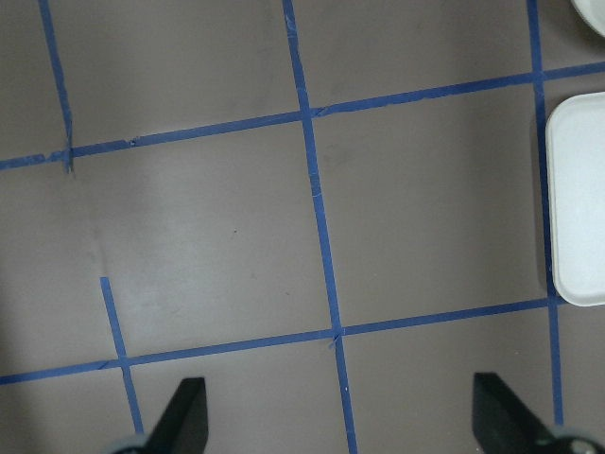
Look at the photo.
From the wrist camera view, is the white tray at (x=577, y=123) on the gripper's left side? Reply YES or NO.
NO
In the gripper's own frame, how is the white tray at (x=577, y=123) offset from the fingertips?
26.8 centimeters to the right; 13.8 centimeters up; 30.1 centimeters forward
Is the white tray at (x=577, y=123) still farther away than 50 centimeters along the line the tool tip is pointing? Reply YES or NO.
NO
